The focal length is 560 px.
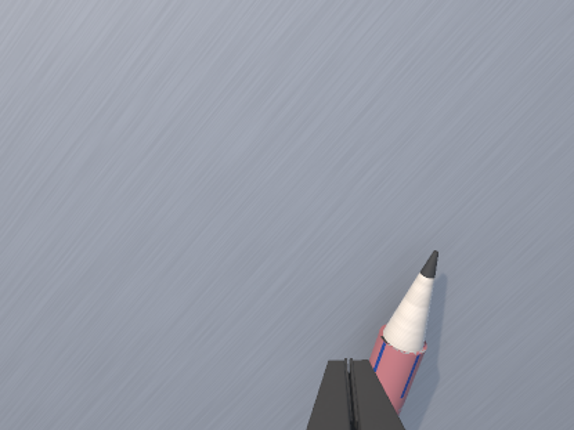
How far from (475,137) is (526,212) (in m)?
0.036

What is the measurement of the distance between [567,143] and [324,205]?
0.082 m

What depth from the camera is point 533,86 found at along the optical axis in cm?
16.8

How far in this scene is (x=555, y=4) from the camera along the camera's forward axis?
15.8 centimetres

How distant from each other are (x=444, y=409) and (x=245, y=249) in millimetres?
114

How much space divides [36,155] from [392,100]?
0.328 ft

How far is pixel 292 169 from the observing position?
167 mm

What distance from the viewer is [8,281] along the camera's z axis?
168 millimetres

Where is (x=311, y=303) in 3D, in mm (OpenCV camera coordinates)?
(9, 30, 191)

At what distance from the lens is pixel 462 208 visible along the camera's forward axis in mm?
183

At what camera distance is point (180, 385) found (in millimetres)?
197

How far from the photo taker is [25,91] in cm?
14.5

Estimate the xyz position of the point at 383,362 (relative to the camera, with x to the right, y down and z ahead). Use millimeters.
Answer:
(33, 50, 190)

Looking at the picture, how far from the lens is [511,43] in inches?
6.32
